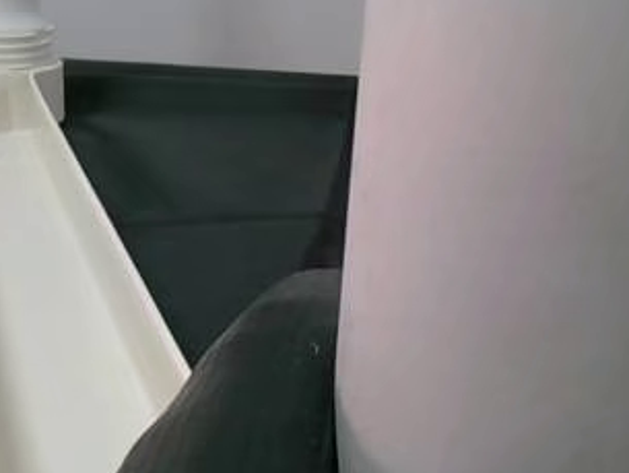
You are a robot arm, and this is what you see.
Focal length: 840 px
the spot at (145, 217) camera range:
38.9 cm.
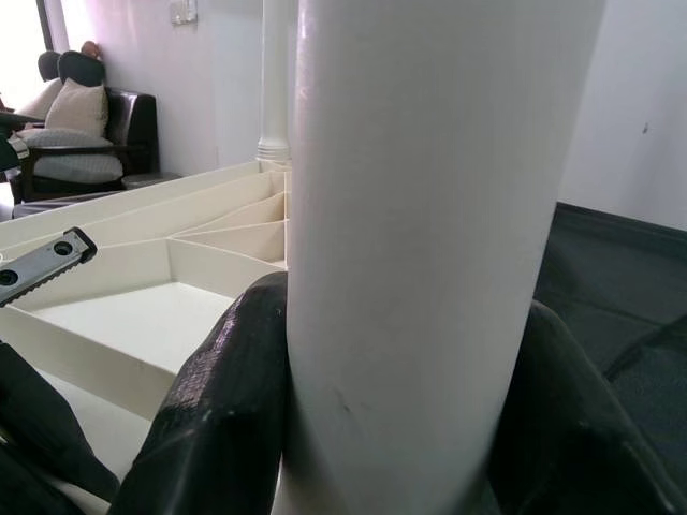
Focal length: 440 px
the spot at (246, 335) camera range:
6.2 cm.
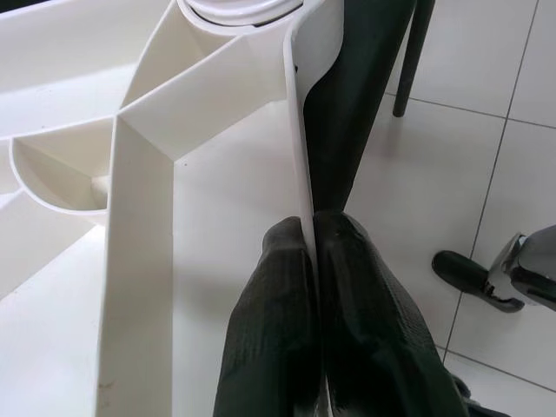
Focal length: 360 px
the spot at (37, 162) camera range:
14.8 cm.
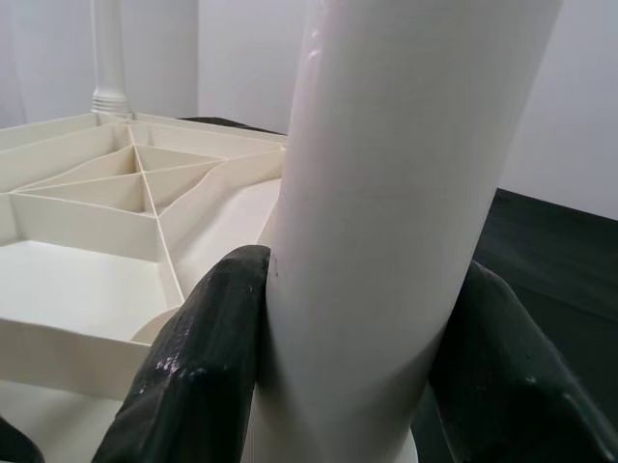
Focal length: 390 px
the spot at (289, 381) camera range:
6.8 cm.
